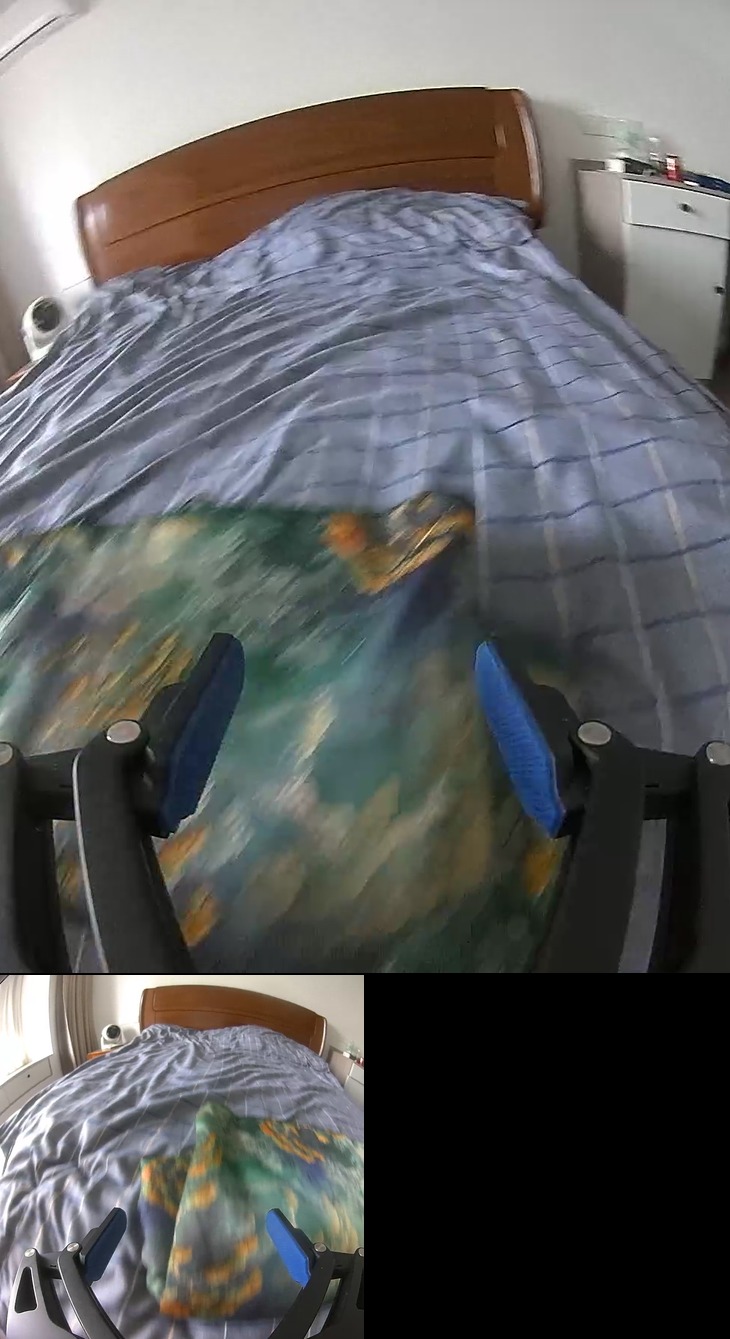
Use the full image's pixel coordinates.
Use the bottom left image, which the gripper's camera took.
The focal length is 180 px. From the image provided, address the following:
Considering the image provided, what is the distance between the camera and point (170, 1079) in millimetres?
505

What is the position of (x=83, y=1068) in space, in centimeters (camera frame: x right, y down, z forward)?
(-45.4, -39.7, 63.4)

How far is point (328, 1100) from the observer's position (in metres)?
0.527

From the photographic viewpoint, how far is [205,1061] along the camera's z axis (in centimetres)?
71.6

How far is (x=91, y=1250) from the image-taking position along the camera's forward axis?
6.6 cm

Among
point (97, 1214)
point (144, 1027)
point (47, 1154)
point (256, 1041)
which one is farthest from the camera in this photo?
point (144, 1027)

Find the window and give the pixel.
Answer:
(11, 1037)

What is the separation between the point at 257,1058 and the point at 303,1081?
1.273 ft

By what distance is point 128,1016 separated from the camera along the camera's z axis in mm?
1503

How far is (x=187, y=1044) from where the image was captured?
1015 mm

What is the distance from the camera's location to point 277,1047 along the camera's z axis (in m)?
0.990

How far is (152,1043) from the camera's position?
1032mm

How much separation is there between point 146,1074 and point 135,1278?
22.57 inches

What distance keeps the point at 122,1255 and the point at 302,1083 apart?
2.948ft

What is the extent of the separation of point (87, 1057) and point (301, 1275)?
2.169 m

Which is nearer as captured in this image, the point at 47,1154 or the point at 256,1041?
the point at 47,1154

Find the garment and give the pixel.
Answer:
(253, 1200)

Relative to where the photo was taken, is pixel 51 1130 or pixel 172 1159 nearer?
pixel 172 1159

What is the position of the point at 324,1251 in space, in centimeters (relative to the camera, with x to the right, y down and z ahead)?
(6.5, 4.3, 5.2)
